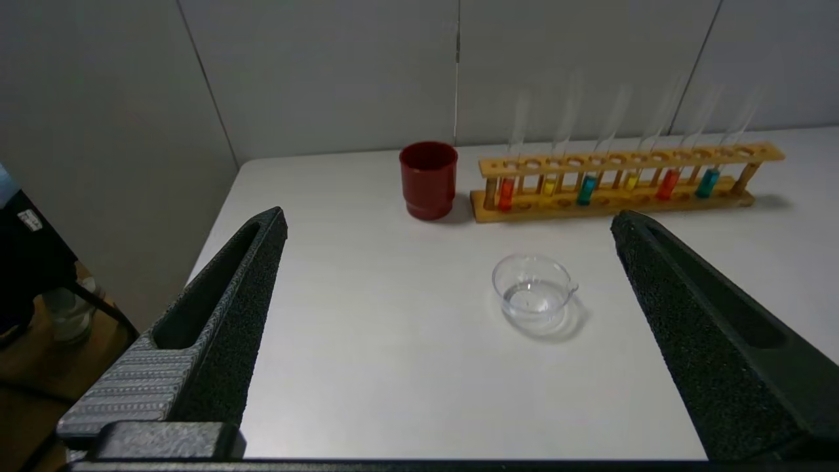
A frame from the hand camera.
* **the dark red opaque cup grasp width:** 2.8 inches
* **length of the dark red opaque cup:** 4.5 inches
